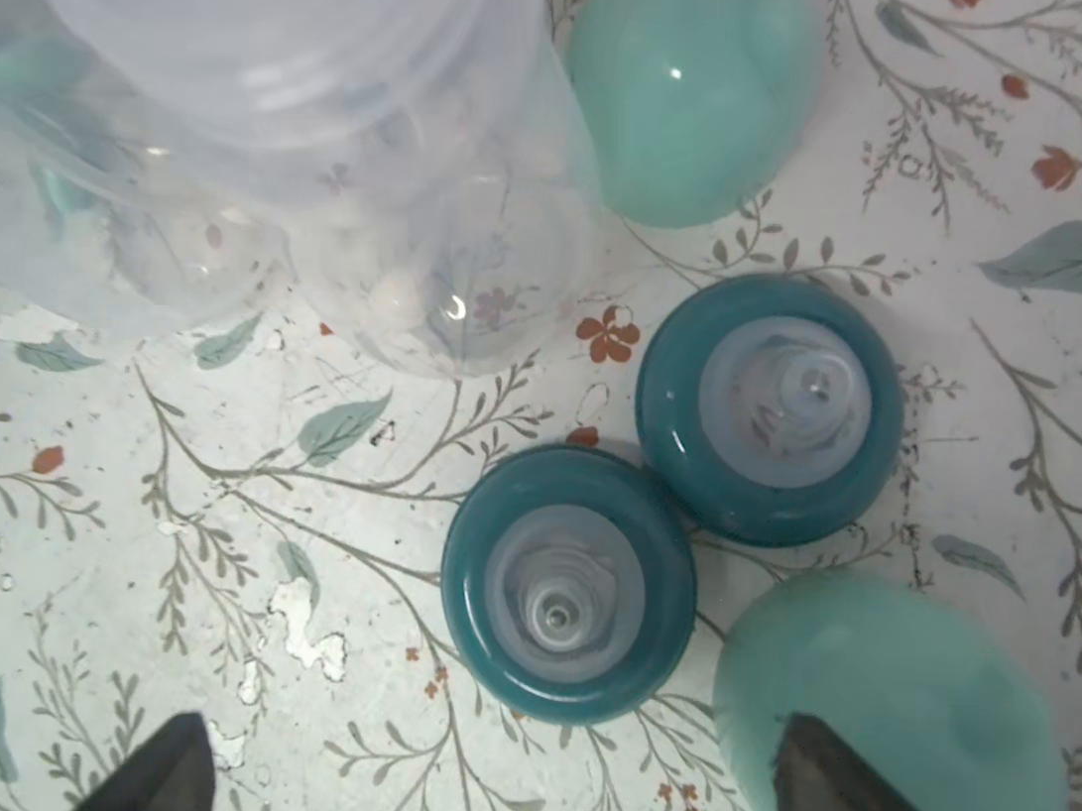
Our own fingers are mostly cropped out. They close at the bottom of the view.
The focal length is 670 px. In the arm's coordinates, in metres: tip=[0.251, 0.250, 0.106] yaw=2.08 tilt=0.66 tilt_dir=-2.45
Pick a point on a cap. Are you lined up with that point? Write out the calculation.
Cap: at (891, 725)
Spot straight below the gripper: (536, 663)
Gap right in the picture ≈ 0.072 m
Gap up in the picture ≈ -0.006 m
Picture right, in the arm's axes = (cos(yaw), sin(yaw)) = (cos(2.08), sin(2.08)) = (-0.487, 0.873)
Picture up, in the arm's axes = (-sin(yaw), cos(yaw)) = (-0.873, -0.487)
Move = gap right × picture right + gap up × picture up = 0.072 × (-0.487, 0.873) + (-0.006) × (-0.873, -0.487) = (-0.030, 0.066) m
Goal = tip + move = (0.251, 0.250) + (-0.030, 0.066) = (0.221, 0.316) m
Length of the move = √((-0.030)² + 0.066²) = 0.072 m
Lined up (within 0.02 m)? 0.072 ≥ 0.02, so no
